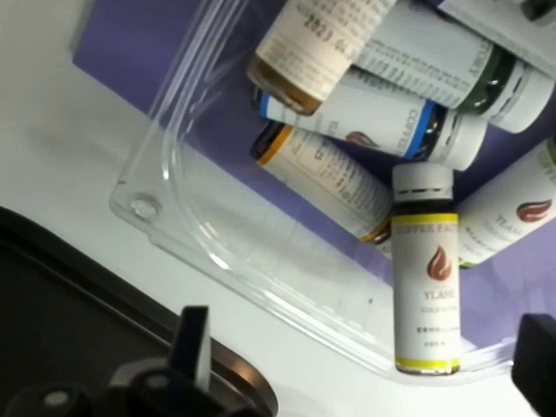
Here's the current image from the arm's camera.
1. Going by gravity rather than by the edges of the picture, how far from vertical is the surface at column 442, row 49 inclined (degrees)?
57
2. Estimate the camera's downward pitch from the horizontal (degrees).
45
